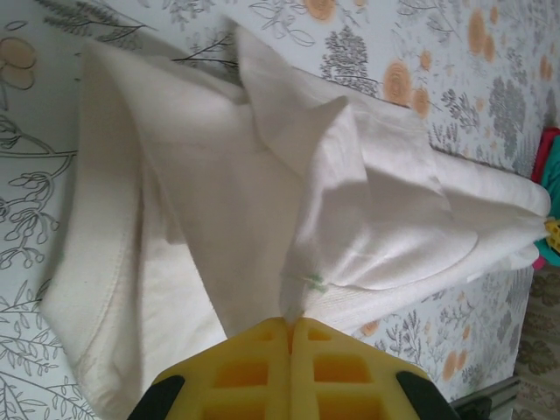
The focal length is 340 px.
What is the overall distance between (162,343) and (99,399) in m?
0.034

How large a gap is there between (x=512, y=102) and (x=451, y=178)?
0.781 ft

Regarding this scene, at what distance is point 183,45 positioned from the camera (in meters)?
0.159

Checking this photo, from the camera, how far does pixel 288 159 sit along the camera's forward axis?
15.6 centimetres

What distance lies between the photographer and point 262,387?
6.0cm

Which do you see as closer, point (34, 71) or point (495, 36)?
point (34, 71)

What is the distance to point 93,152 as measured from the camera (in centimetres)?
13.7

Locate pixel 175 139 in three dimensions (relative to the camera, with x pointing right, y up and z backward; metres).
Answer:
(-0.045, 0.030, -0.143)

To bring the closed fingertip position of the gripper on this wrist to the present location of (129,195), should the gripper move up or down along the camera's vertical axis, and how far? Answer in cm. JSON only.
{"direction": "up", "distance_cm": 4.1}

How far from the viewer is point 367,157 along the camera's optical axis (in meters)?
0.237

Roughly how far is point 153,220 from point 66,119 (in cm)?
5.2

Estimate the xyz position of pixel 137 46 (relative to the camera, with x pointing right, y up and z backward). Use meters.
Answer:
(-0.063, 0.071, -0.146)

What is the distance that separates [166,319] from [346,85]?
0.189 meters

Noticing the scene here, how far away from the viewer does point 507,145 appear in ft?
1.569

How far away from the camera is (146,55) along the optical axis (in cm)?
14.9

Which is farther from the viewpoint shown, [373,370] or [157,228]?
[157,228]

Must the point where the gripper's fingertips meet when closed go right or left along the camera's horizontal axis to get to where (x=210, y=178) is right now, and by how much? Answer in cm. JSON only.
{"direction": "left", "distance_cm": 3.2}

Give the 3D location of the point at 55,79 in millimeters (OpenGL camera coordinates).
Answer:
(-87, 50, -129)

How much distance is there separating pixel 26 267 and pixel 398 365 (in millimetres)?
137

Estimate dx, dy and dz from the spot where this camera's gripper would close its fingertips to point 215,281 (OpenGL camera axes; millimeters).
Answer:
(-26, 8, -31)

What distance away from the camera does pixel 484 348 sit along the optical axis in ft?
1.716

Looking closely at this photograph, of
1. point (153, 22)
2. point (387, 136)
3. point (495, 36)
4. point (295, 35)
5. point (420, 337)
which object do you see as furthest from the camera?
point (495, 36)

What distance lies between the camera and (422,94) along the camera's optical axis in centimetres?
30.8

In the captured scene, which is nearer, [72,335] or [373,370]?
[373,370]

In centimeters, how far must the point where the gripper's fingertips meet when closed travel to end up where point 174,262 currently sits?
8.4

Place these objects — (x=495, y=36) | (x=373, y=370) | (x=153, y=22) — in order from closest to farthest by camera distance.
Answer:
1. (x=373, y=370)
2. (x=153, y=22)
3. (x=495, y=36)

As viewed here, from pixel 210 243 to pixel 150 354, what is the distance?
0.068 metres
